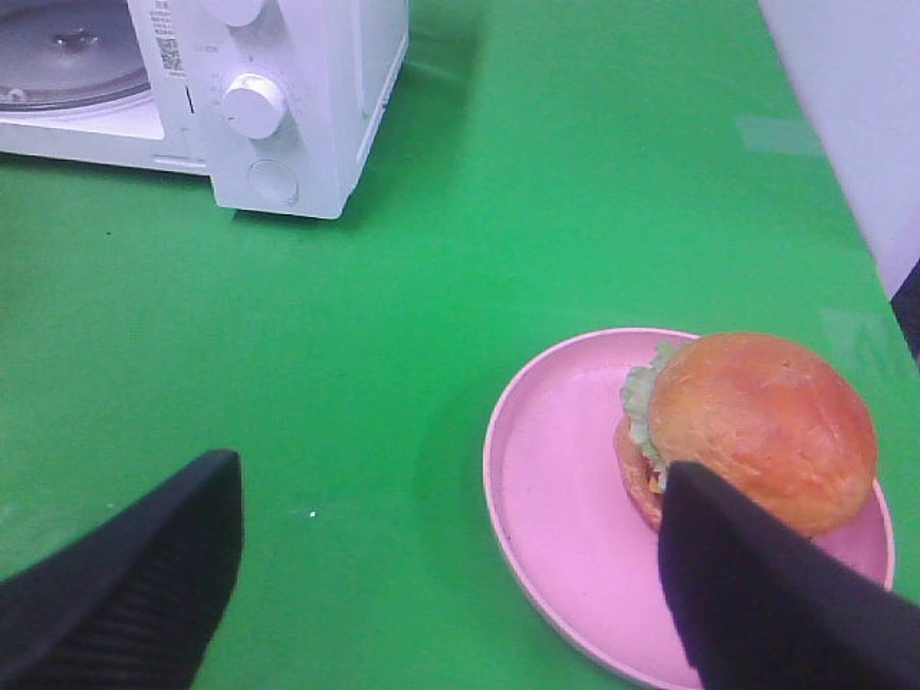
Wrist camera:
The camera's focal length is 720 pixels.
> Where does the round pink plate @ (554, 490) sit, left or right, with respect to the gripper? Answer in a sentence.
To line up with the round pink plate @ (554, 490), the gripper must shift right.
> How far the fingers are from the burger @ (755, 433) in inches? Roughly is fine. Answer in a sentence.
The burger @ (755, 433) lies roughly 9 inches from the fingertips.
